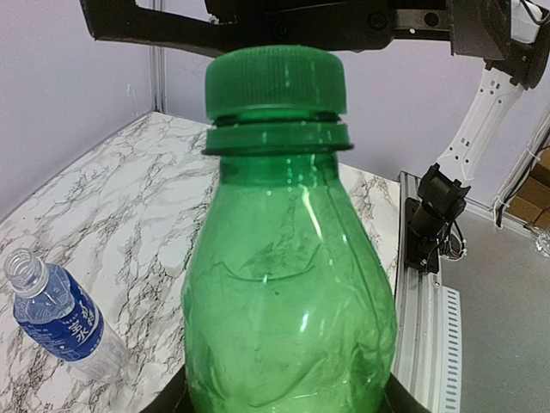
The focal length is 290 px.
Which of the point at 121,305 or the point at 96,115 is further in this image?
the point at 96,115

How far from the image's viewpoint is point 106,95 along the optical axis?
595mm

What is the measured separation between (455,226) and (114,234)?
26.63 inches

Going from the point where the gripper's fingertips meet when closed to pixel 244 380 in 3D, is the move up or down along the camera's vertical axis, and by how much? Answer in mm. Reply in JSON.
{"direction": "up", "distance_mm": 21}

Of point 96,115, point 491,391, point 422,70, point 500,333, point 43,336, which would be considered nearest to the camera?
point 43,336

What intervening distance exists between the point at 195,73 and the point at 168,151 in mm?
266

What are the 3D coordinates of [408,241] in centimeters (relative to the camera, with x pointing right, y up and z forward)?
(23.6, -5.4, 49.9)

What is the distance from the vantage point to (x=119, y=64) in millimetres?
591

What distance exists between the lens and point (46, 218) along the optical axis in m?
0.41

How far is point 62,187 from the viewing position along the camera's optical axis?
0.48m

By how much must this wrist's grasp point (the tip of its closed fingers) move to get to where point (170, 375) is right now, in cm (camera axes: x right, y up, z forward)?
(-13.0, -13.8, 19.4)

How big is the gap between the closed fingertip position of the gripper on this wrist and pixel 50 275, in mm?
182

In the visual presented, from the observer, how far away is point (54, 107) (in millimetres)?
461

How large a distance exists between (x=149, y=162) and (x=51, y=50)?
0.33 metres

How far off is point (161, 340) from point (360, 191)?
472 millimetres

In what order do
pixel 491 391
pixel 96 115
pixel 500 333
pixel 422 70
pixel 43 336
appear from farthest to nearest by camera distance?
1. pixel 96 115
2. pixel 422 70
3. pixel 500 333
4. pixel 491 391
5. pixel 43 336

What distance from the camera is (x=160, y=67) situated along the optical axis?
72.0 cm

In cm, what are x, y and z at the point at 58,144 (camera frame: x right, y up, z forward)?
(-49.7, 15.0, 50.5)

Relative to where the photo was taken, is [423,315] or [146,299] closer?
[146,299]

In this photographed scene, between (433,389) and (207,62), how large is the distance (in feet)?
2.77

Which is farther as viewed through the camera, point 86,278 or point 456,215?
point 456,215

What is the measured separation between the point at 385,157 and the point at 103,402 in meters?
0.74

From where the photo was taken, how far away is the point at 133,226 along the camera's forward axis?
17.39 inches

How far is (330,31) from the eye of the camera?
94 mm

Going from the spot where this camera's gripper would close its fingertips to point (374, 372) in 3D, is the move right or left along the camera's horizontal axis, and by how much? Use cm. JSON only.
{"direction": "right", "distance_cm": 2.0}

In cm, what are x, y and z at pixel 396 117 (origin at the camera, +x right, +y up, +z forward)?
(27.1, 22.1, 61.8)

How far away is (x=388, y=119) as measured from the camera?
62.8 centimetres
